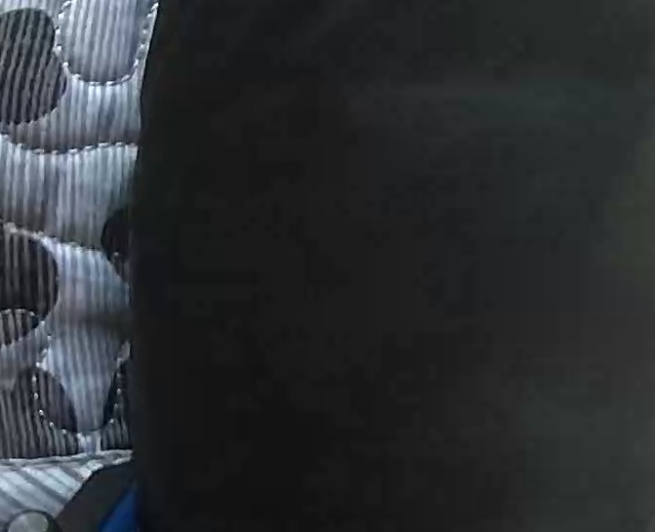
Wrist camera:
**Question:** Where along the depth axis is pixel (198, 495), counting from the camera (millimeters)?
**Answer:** 75 mm.

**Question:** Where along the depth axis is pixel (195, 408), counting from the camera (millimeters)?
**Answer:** 74 mm.

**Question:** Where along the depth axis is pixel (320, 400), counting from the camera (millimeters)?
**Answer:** 66 mm.

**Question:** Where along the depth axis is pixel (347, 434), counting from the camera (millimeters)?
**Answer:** 65 mm.

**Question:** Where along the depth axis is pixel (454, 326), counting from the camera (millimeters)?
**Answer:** 62 mm.

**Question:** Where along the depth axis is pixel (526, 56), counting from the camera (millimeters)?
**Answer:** 58 mm.

